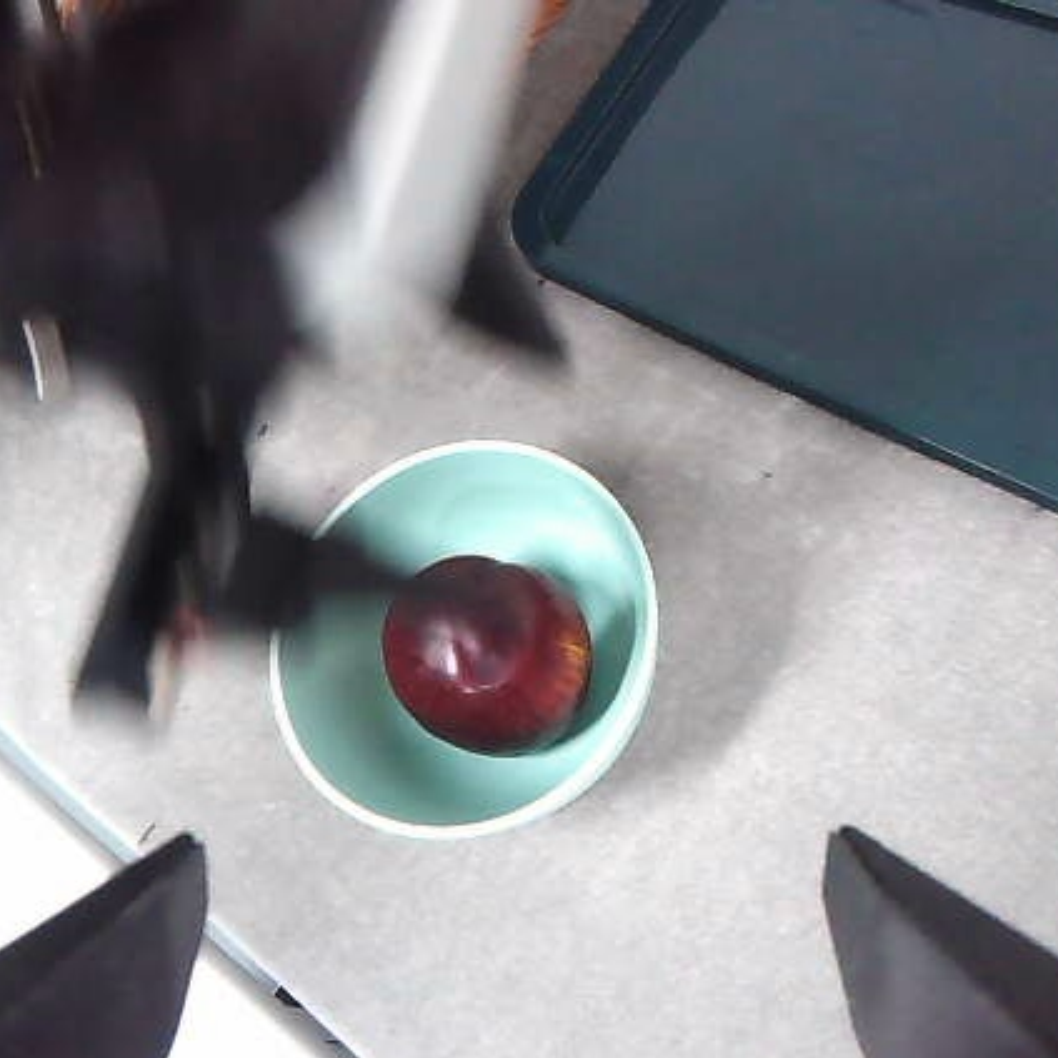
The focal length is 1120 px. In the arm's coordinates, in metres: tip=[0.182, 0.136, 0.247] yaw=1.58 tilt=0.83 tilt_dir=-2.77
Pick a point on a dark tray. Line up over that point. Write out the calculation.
Dark tray: at (946, 226)
Going straight down, the gripper lands at: (801, 993)
Offset right in the picture ~ 0.068 m
Offset up in the picture ~ 0.235 m
Picture right, in the arm's axes = (cos(yaw), sin(yaw)) = (cos(1.58), sin(1.58)) = (-0.009, 1.000)
Picture up, in the arm's axes = (-sin(yaw), cos(yaw)) = (-1.000, -0.009)
Move = offset right * picture right + offset up * picture up = 0.068 * (-0.009, 1.000) + 0.235 * (-1.000, -0.009) = (-0.236, 0.066) m
Goal = tip + move = (0.182, 0.136) + (-0.236, 0.066) = (-0.054, 0.202) m
Distance to move = sqrt((-0.236)**2 + 0.066**2) = 0.245 m
Lined up already (within 0.02 m)? 0.245 >= 0.02, so no
